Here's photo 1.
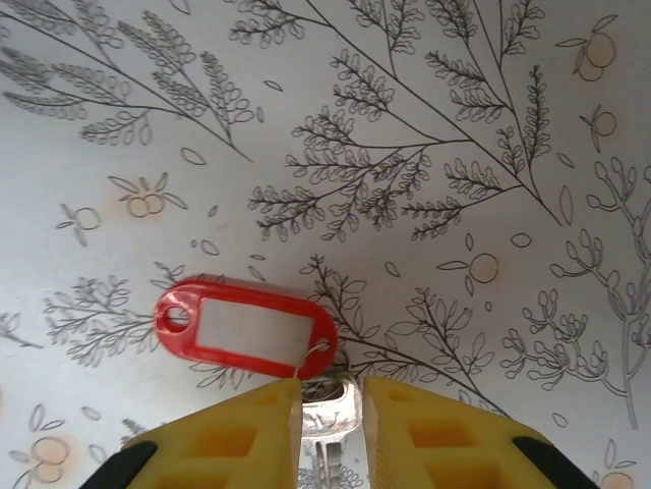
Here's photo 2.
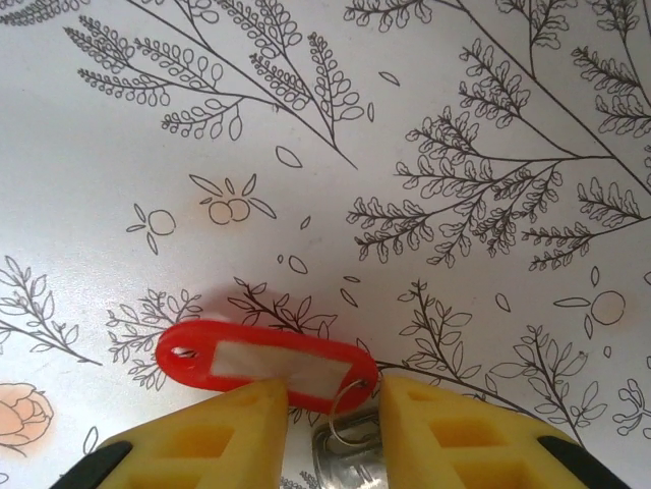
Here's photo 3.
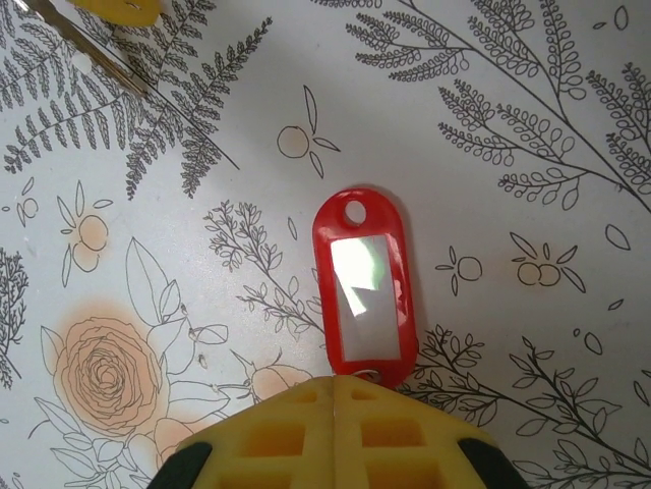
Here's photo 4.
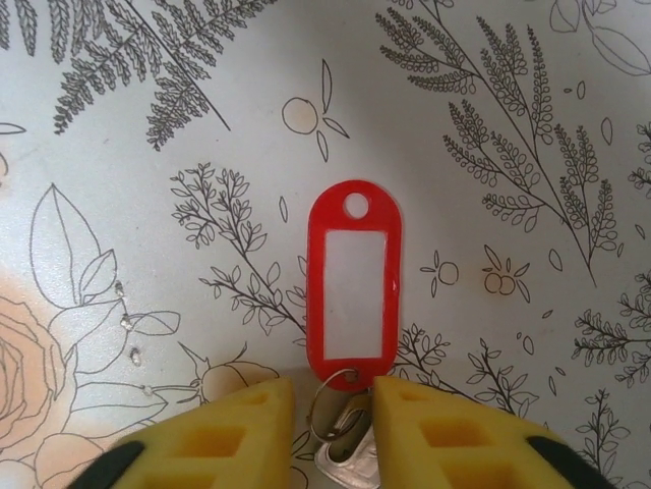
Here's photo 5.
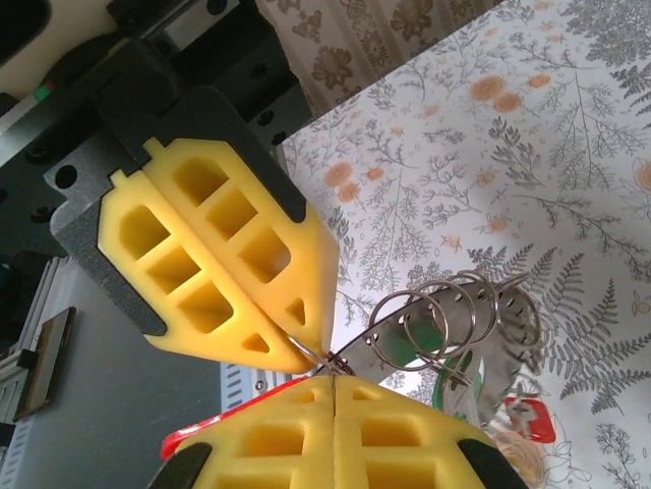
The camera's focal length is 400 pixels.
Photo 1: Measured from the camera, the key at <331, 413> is 11.5 cm away.
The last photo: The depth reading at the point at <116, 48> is 10.3 cm.
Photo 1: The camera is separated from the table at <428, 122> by 10.8 cm.
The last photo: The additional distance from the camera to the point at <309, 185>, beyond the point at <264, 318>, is 43.8 cm.
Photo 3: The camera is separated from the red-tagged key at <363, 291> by 9.8 cm.
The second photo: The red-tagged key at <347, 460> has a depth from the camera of 9.9 cm.
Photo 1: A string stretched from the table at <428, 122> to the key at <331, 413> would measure 8.7 cm.
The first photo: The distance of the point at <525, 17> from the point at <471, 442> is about 10.8 cm.
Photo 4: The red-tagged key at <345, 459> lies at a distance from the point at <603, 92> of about 11.6 cm.
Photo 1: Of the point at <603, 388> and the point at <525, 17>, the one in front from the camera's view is the point at <525, 17>.
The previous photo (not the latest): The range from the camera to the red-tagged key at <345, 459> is 9.8 cm.
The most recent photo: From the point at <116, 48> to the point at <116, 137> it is 2.8 cm.
